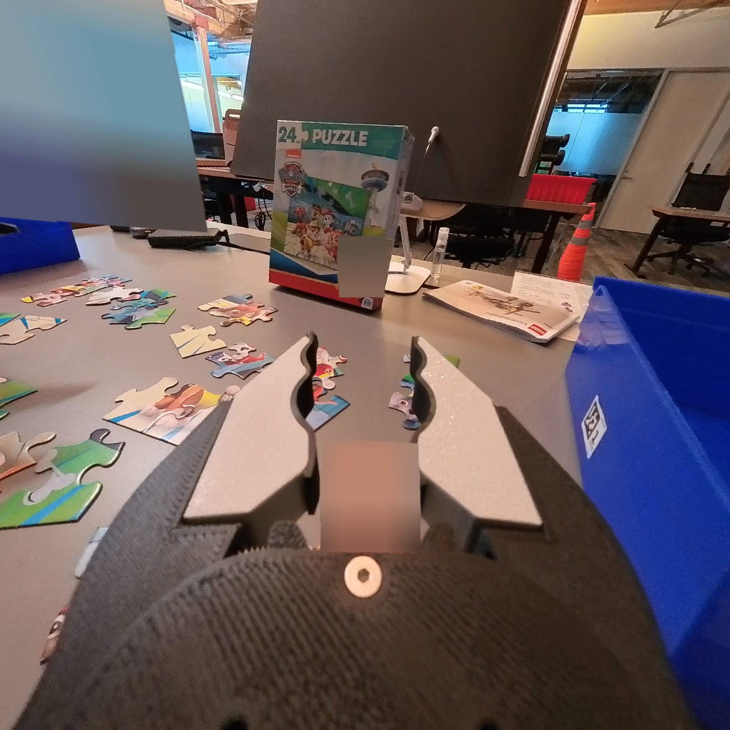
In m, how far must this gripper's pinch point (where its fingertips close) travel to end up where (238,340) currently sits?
0.24

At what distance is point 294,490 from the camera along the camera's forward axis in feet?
0.23

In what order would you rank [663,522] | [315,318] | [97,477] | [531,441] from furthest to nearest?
[315,318], [97,477], [663,522], [531,441]

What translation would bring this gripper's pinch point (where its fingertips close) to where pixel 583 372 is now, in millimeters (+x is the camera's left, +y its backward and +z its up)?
(-194, -120, -21)

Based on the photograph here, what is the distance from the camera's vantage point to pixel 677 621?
0.10 meters

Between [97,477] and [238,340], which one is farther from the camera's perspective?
[238,340]

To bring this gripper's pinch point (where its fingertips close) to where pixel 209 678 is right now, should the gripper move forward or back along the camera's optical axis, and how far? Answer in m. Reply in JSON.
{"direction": "back", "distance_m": 0.113}

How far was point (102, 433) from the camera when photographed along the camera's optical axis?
0.22 meters

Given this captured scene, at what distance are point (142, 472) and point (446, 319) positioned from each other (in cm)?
37.9

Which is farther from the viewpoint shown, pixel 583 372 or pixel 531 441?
pixel 583 372

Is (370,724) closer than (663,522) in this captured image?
Yes

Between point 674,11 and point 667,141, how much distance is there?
1585 millimetres

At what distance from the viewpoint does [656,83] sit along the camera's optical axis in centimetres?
474.3

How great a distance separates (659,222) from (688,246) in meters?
0.68

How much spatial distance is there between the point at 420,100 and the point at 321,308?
299 millimetres

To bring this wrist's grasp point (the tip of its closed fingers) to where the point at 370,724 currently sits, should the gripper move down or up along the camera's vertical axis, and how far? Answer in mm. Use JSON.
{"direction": "down", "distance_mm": 58}

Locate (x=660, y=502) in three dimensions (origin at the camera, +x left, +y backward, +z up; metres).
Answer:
(-0.120, -0.125, -0.056)

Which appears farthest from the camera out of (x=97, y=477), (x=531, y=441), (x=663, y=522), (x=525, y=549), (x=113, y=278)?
(x=113, y=278)

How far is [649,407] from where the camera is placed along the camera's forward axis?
0.15m

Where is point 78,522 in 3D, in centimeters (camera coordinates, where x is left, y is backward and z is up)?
(16.1, -17.2, -8.9)

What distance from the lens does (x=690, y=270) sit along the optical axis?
12.252ft

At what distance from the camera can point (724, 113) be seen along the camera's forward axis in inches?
181.21

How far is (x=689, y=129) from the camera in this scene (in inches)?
190.13

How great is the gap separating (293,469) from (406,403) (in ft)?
0.70

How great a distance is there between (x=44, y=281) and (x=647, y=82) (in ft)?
25.52

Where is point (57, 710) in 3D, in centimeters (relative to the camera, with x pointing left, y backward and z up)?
(4.0, -4.0, -4.5)

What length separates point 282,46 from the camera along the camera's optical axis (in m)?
0.46
